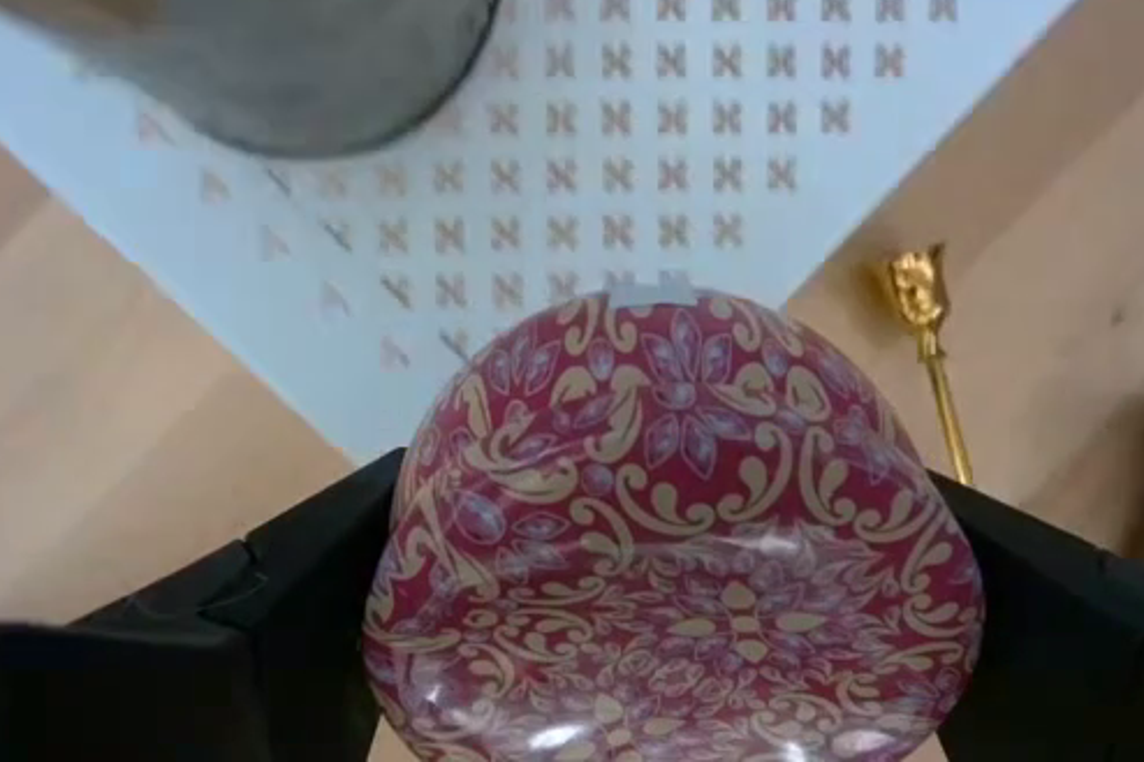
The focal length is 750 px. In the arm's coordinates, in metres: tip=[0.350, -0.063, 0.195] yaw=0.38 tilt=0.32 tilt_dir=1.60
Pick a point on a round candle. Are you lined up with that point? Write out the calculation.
Round candle: at (670, 536)
Going straight down, the gripper lands at: (641, 483)
Offset right in the image: about -0.005 m (measured in the arm's xy plane; from this camera angle, the point appears right of the landing spot)
Offset up in the image: about 0.004 m
Image right, in the arm's axes = (cos(yaw), sin(yaw)) = (cos(0.38), sin(0.38)) = (0.929, 0.371)
Image up, in the arm's axes = (-sin(yaw), cos(yaw)) = (-0.371, 0.929)
Move = offset right * image right + offset up * image up = -0.005 * (0.929, 0.371) + 0.004 * (-0.371, 0.929) = (-0.006, 0.002) m
New position = tip + move = (0.350, -0.063) + (-0.006, 0.002) = (0.344, -0.061) m
Length of the move = sqrt((-0.006)^2 + 0.002^2) = 0.006 m
Lined up (within 0.02 m)? 0.006 < 0.02, so yes
